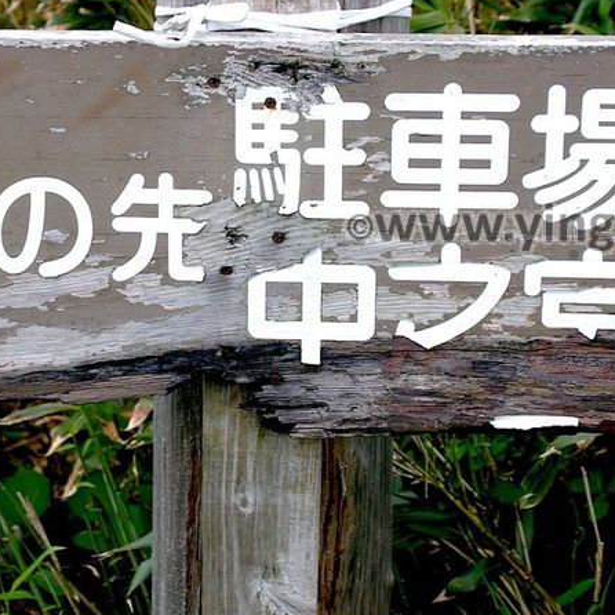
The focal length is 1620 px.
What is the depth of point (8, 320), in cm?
87.9
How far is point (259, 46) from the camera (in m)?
0.863
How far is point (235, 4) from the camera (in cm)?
87.3
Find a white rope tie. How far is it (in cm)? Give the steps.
Location: (250, 21)
Edge pixels: (112, 29), (408, 10)
Apparent span = sqrt((408 - 112)**2 + (29 - 10)**2) = 297 px
Real span ~ 16.0 cm
Depth = focal length * real span / apparent span = 1620 * 16.0 / 297 = 87.3 cm
